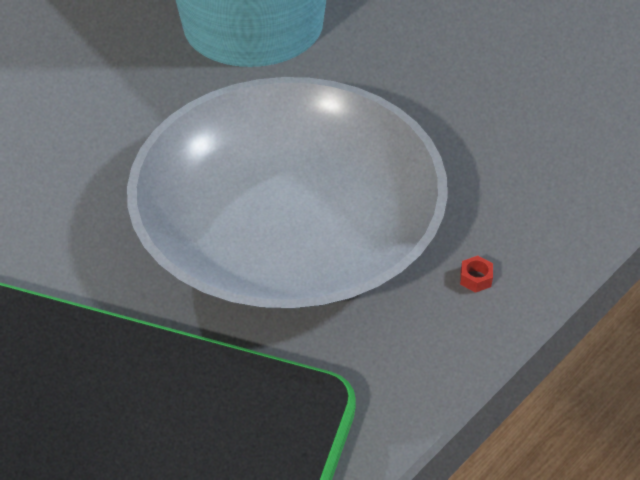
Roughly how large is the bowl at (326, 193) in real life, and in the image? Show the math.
Physical size ≈ 10.0 cm
Edge pixels: (127, 193), (447, 193)
Apparent size = 447 - 127 = 320 px
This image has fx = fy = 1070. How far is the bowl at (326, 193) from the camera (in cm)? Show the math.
Distance from the camera = focal length * physical size / apparent size = 1070 * 10.0 / 320 = 33.4 cm
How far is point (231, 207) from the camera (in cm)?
35.0
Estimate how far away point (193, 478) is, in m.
0.281
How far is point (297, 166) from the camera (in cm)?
36.3
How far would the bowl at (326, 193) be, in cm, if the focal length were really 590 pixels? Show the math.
Distance from the camera = focal length * physical size / apparent size = 590 * 10.0 / 320 = 18.4 cm
